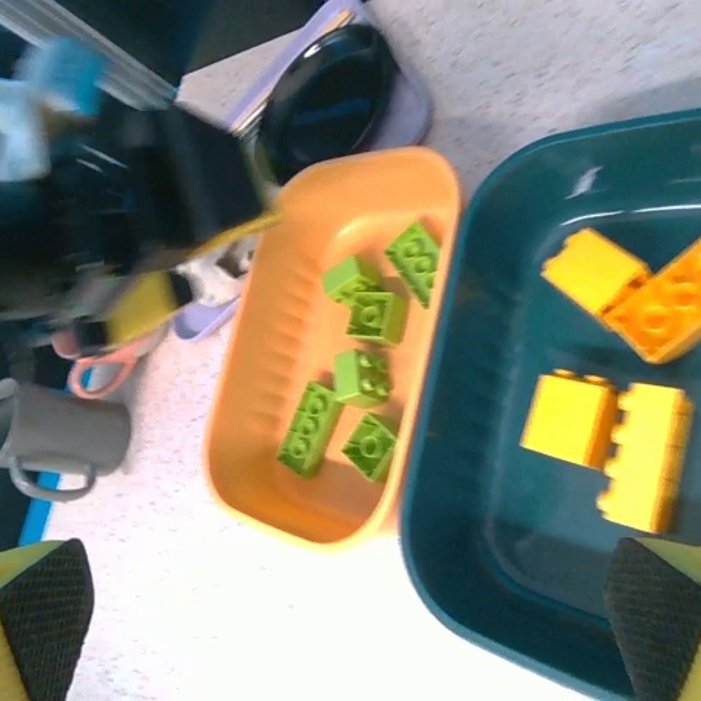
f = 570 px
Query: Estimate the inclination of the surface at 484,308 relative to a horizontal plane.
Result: About 83°.
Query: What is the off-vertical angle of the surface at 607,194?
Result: About 12°.
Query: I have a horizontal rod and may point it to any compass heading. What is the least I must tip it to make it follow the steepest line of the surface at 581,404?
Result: About 1°.
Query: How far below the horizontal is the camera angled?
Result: About 49°.
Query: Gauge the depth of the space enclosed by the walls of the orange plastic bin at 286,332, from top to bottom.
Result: About 0.062 m.
